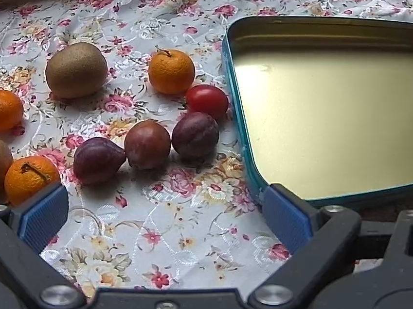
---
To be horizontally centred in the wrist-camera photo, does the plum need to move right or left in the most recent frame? right
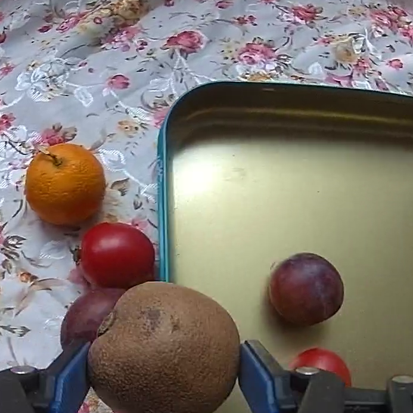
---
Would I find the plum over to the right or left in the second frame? right
